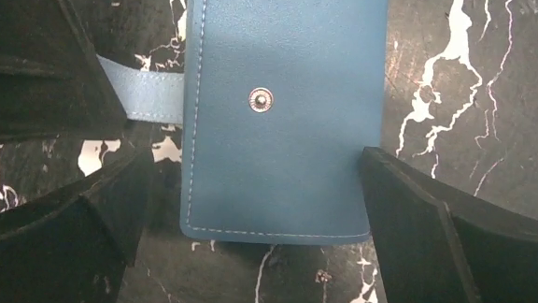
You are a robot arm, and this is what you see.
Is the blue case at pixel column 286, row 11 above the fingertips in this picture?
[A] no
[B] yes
[B]
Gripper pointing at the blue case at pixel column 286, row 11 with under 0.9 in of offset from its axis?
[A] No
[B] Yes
[A]
